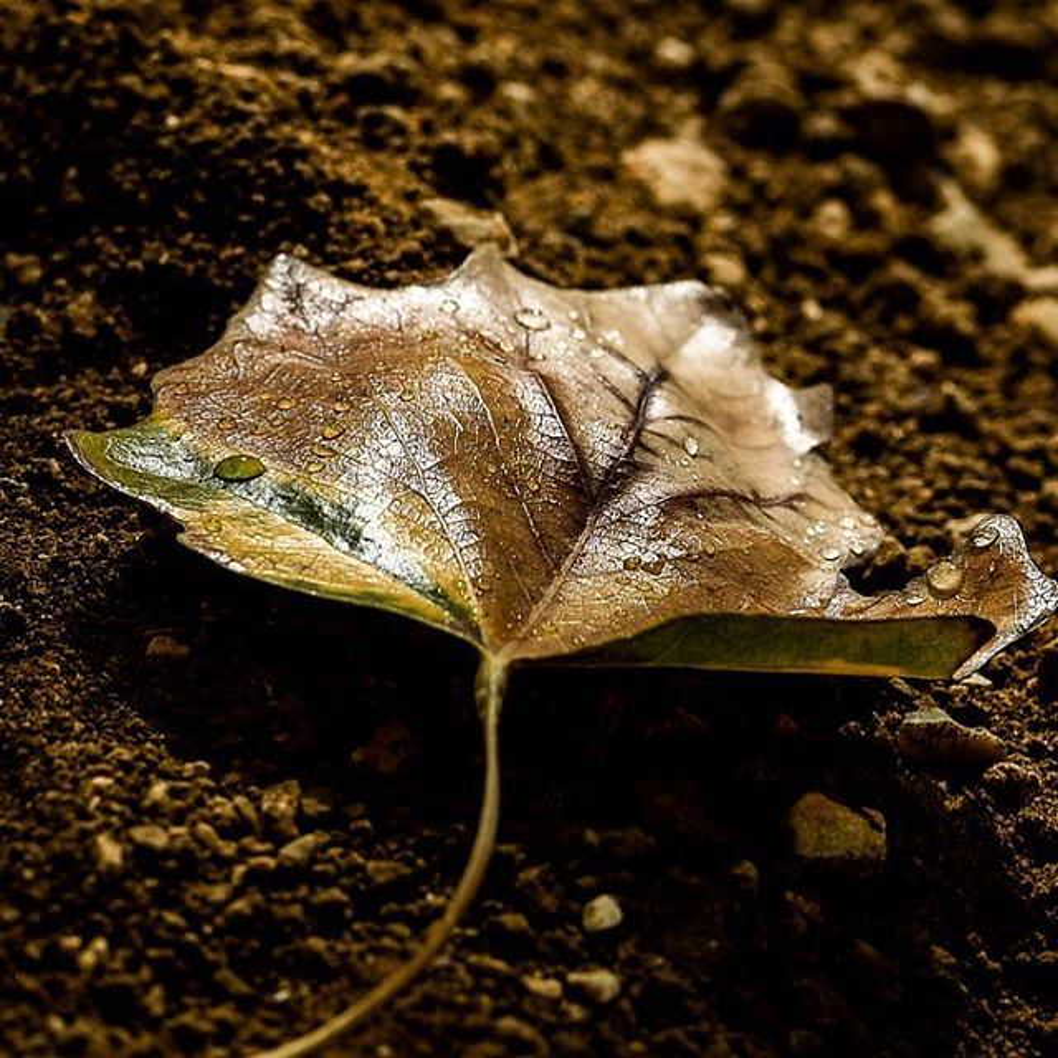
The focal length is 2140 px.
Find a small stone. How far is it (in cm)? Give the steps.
Location: (946, 741)
Edges: (898, 731), (1005, 754)
Apparent span = √((1005 - 898)² + (754 - 731)²) = 109 px
Real span ≈ 1.1 cm
Depth = focal length · real span / apparent span = 2140 · 1.1 / 109 = 21.6 cm
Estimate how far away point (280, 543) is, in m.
0.198
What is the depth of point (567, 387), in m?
0.222
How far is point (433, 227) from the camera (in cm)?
25.8
